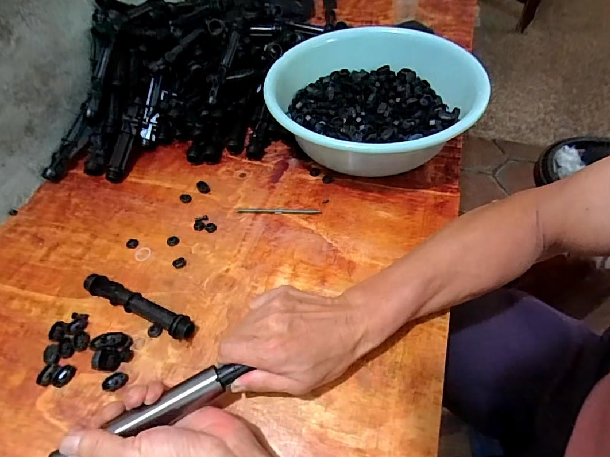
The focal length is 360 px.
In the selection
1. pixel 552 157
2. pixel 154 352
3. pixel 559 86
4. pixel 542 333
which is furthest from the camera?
pixel 559 86

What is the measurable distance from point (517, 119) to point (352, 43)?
1.287 m

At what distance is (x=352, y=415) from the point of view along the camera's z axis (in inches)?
12.98

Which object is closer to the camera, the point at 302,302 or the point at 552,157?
the point at 302,302

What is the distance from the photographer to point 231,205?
0.499 m

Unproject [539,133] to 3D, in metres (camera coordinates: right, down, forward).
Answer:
(0.982, -0.399, 1.503)

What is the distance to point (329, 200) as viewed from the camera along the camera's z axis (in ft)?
1.621

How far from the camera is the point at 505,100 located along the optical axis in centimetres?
161.7

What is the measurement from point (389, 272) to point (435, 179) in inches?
8.36

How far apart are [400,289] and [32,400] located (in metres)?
0.378

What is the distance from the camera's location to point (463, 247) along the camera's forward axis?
1.179ft

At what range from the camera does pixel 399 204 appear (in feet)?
1.588

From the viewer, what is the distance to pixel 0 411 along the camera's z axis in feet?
1.150

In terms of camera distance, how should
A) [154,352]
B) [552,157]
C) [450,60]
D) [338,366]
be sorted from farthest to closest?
[552,157], [450,60], [154,352], [338,366]

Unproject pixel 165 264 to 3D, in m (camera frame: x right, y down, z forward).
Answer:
(-0.173, 0.045, 0.444)

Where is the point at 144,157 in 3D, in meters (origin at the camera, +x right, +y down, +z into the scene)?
(-0.254, -0.112, 0.567)

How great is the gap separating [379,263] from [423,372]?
130 millimetres

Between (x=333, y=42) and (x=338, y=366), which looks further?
(x=333, y=42)

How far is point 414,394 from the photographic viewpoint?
1.106 ft

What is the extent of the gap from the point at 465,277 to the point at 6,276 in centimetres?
54.1

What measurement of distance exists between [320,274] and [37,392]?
1.027 ft

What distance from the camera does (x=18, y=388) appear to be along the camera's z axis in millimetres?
363

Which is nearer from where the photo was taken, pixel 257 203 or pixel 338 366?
pixel 338 366
